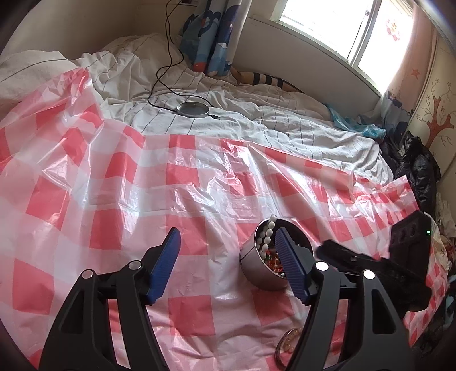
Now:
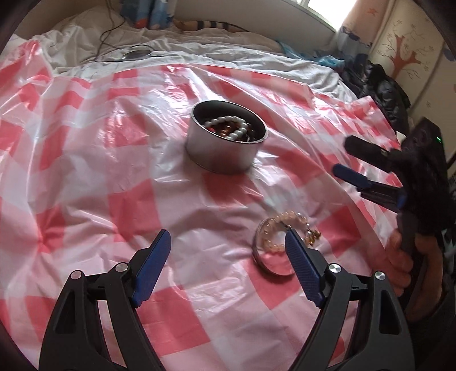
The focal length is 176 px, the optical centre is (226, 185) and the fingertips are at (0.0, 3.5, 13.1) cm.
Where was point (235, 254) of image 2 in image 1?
[263, 353]
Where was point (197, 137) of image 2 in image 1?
[252, 258]
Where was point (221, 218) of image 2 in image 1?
[260, 331]
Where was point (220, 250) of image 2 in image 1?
[254, 350]
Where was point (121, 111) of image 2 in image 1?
[182, 208]
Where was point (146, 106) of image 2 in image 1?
[206, 205]
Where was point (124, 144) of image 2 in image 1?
[185, 253]
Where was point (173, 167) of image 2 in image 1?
[229, 284]
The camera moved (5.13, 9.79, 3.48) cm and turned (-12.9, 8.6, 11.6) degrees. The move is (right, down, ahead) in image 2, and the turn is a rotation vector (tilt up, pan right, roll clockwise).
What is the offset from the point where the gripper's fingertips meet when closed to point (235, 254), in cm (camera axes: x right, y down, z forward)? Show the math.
Match in image 1: (263, 353)
Lens distortion: too large to triangulate
Depth by eye ~ 15.5 cm
Right of the camera ~ 0.8 cm
Down from the camera ~ 6.4 cm
From the fingertips = (right, down, depth) - fingertips = (0.8, 6.4, 15.5) - (0.0, 3.5, 13.1) = (0.8, 2.9, 2.4) cm
Between the fingers? no
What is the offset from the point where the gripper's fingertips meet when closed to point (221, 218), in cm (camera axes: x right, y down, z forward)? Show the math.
Match in image 1: (260, 331)
Lens distortion: too large to triangulate
Depth by eye ~ 17.0 cm
Right of the camera = (x - centre x) * depth / focal length = (221 - 226) * 17.0 / 176 = -0.5 cm
Down from the camera = (y - centre y) * depth / focal length = (218 - 185) * 17.0 / 176 = 3.2 cm
From the fingertips = (right, down, depth) - fingertips = (-0.5, 3.2, 17.0) - (0.0, 3.5, 13.1) = (-0.5, -0.3, 3.9) cm
Between the fingers? no
